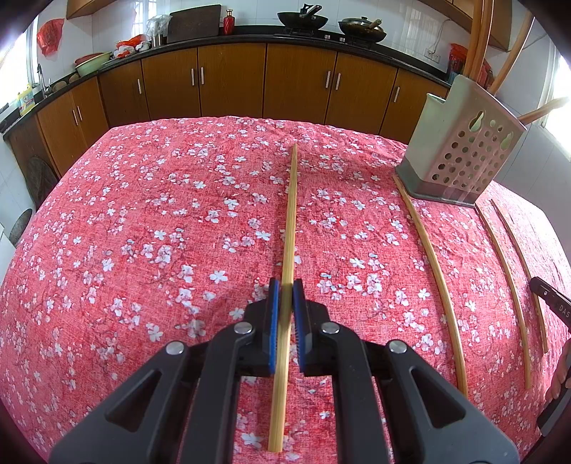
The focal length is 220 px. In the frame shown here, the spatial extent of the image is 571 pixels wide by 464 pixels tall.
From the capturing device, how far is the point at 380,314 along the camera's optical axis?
0.123 m

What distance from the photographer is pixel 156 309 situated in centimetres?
11.1

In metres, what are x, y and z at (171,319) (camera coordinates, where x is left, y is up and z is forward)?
(0.066, -0.051, 0.109)

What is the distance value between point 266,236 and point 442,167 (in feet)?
0.622

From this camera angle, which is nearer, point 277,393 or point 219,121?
point 277,393

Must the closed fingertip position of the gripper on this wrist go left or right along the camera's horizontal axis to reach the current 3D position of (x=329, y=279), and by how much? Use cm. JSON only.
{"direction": "right", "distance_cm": 2.9}

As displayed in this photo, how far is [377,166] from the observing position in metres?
0.234

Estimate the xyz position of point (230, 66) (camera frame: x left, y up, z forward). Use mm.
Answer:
(292, 898, 906)

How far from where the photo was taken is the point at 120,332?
96 mm

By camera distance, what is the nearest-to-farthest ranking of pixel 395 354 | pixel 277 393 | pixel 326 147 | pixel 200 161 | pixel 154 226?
1. pixel 395 354
2. pixel 277 393
3. pixel 154 226
4. pixel 200 161
5. pixel 326 147

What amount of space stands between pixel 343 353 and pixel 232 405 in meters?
0.038

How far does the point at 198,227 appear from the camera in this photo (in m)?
0.152

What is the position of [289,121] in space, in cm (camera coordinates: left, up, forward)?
(-0.6, 15.7, 28.1)

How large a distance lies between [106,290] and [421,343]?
215 millimetres

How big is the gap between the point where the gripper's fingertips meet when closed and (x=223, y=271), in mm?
40

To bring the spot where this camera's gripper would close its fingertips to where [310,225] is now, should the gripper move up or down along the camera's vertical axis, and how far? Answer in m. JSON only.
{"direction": "up", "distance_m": 0.041}

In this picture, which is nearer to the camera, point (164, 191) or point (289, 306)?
point (289, 306)

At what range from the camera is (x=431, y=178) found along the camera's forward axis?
187 mm

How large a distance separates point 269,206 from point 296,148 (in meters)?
0.098

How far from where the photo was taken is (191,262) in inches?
5.29

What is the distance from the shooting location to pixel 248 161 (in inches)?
8.27

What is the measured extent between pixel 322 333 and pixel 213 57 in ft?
4.293

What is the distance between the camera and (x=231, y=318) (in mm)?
115

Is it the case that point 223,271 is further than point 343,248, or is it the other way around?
point 343,248

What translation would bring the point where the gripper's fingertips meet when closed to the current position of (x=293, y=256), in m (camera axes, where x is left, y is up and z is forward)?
(-0.006, 0.020, 0.014)

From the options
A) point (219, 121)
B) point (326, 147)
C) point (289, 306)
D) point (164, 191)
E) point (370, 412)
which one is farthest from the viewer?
point (219, 121)

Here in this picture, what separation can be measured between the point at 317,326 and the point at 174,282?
94 mm
